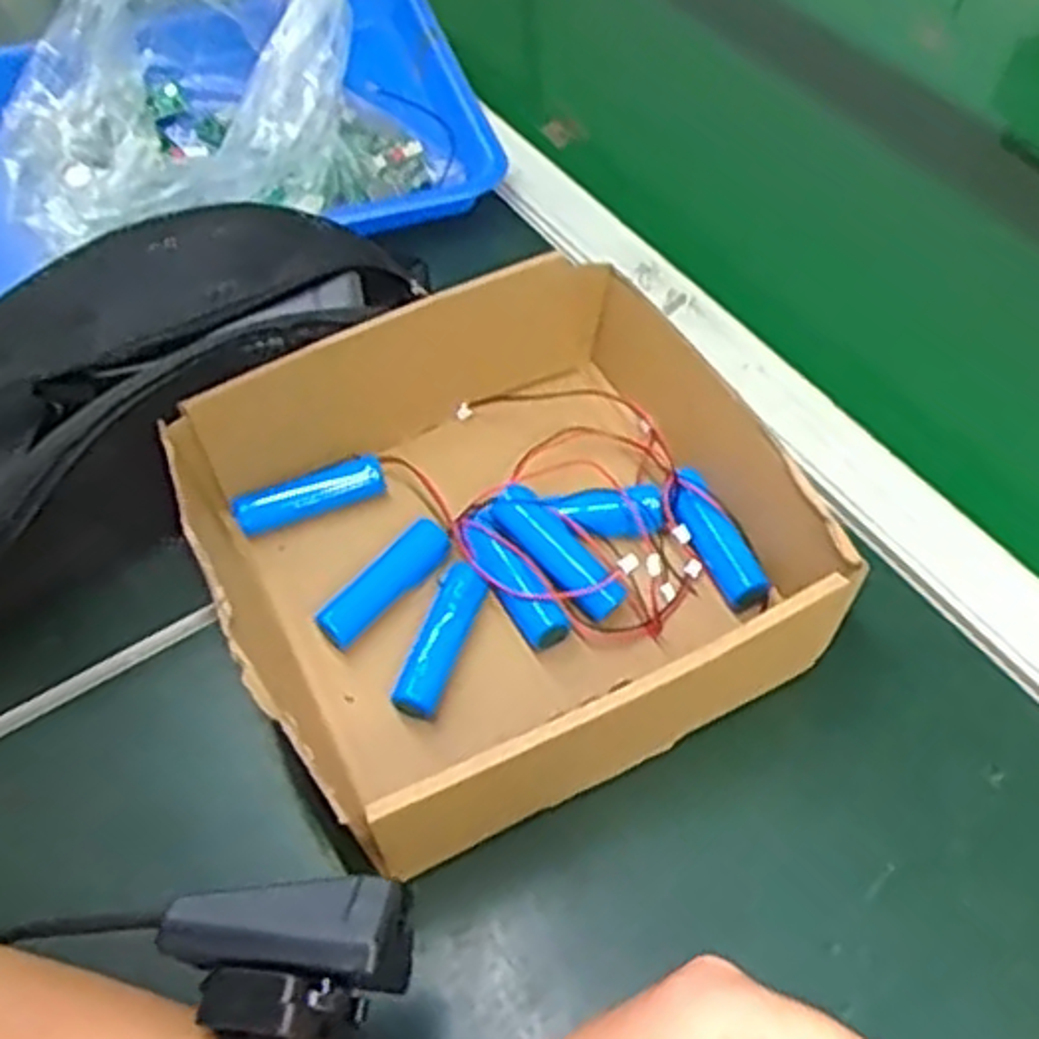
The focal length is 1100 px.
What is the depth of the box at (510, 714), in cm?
45.4
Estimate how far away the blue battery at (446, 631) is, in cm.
45.2
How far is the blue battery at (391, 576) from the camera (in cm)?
47.3
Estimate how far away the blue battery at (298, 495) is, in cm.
50.1
